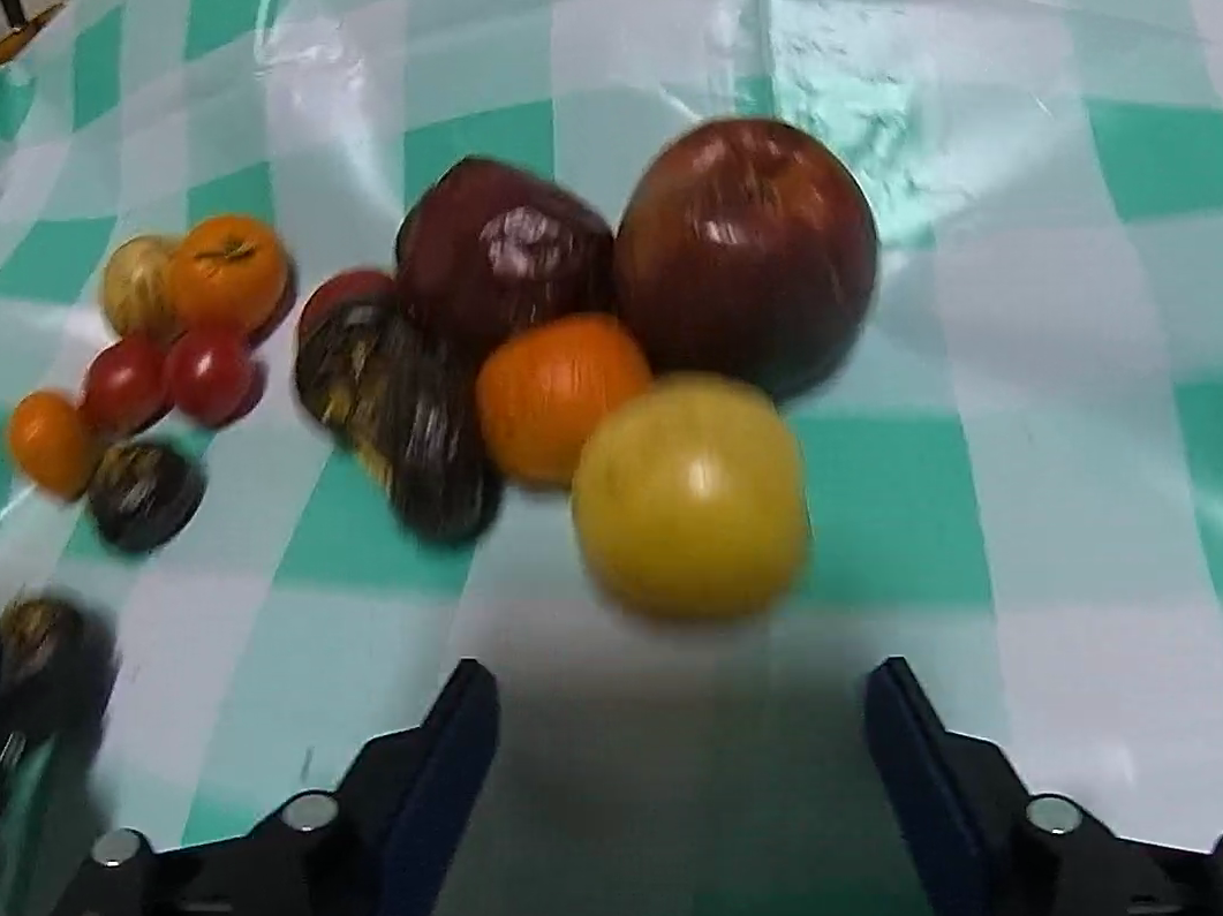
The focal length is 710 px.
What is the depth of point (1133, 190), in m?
0.16
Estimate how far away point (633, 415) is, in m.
0.12
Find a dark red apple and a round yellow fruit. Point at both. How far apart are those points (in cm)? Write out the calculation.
Dark red apple: pixel (745, 255), depth ≈ 13.9 cm
Round yellow fruit: pixel (687, 494), depth ≈ 11.3 cm
Offset across the image ≈ 5.1 cm
Depth offset = 13.9 - 11.3 = 2.6 cm
Distance = sqrt(offset across the image^2 + depth offset^2) = sqrt(5.1^2 + 2.6^2) = 5.7 cm
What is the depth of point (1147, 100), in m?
0.17
